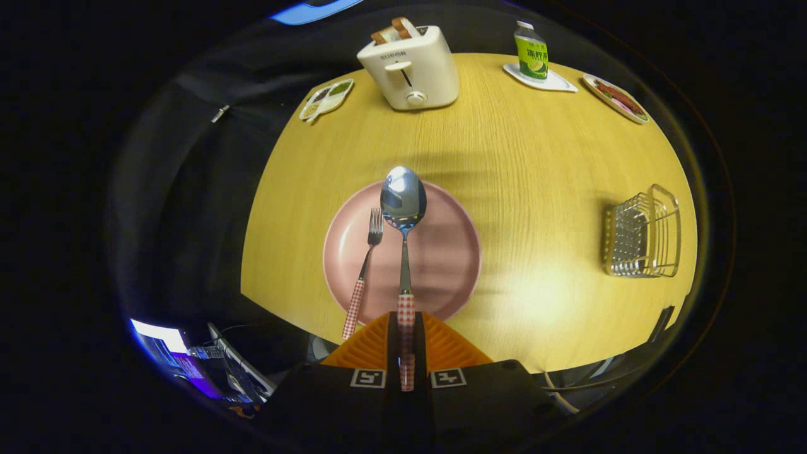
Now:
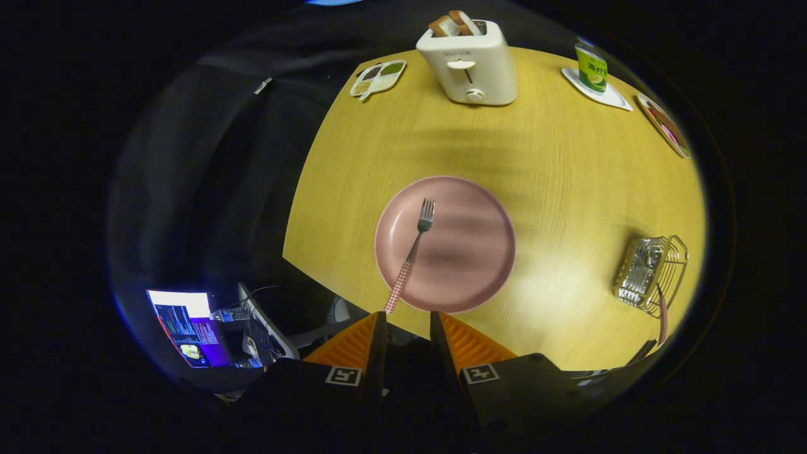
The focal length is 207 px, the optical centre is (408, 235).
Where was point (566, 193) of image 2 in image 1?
[522, 178]
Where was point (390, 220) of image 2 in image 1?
[337, 237]
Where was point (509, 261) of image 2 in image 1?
[474, 259]
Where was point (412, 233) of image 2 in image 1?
[363, 248]
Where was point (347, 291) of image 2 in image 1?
[305, 319]
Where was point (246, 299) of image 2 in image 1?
[217, 338]
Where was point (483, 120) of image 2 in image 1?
[426, 122]
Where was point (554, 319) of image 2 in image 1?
[545, 315]
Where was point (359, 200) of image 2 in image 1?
[307, 220]
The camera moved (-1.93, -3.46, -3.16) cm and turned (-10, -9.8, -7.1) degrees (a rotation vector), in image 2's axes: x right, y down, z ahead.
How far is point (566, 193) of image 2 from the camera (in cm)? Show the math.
In image 1: (522, 178)
Lens distortion: too large to triangulate
Estimated depth ~ 22.0 cm
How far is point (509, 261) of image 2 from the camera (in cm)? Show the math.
In image 1: (474, 259)
Lens distortion: too large to triangulate
Estimated depth ~ 24.2 cm
